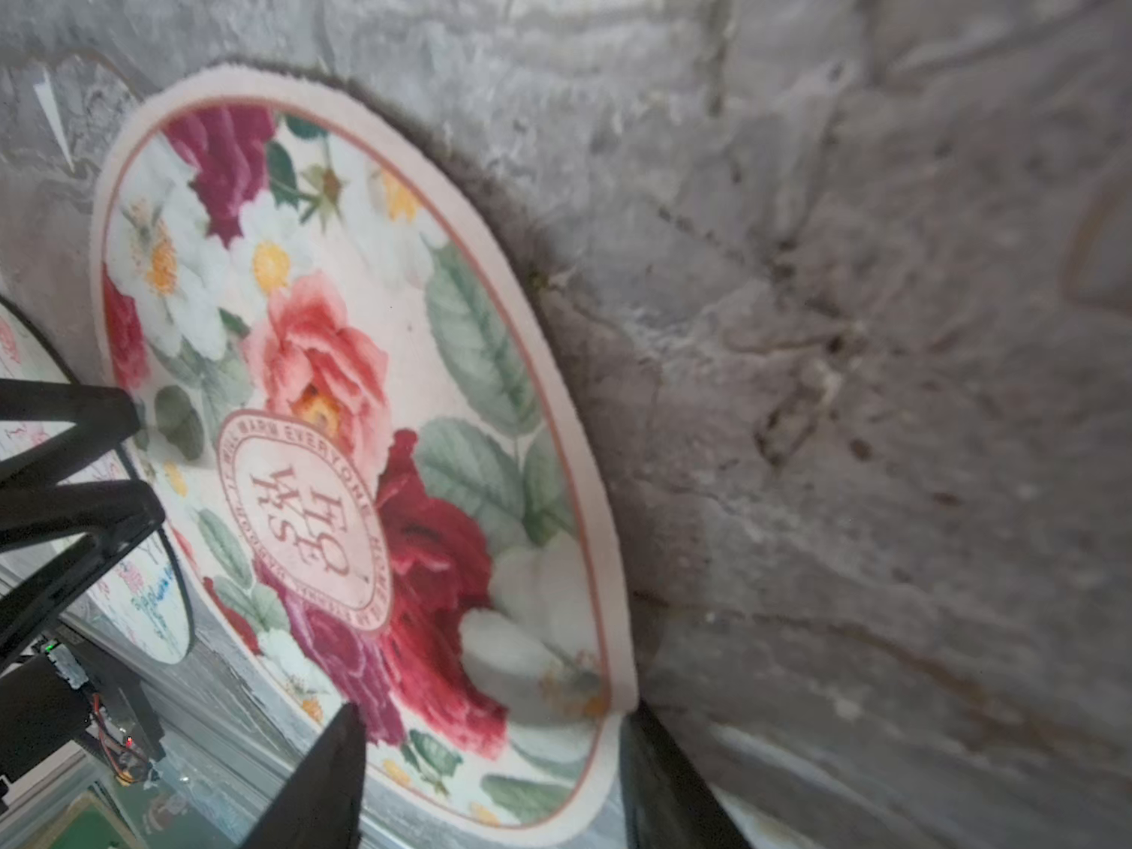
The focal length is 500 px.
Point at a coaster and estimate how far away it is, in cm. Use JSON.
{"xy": [368, 461], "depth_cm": 10.7}
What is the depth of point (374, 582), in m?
0.123
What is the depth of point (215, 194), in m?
0.101
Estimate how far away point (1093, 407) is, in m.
0.048
